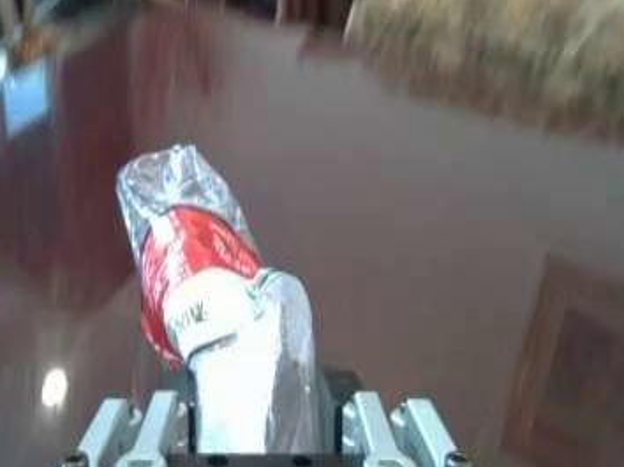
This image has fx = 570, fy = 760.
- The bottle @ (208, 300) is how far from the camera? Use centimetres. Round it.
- 20cm
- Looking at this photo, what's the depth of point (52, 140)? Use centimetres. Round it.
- 44cm
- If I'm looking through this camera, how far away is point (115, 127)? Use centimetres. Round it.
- 46cm
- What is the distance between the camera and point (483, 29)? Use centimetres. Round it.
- 95cm
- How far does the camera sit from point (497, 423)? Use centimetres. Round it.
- 30cm
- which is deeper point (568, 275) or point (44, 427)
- point (568, 275)
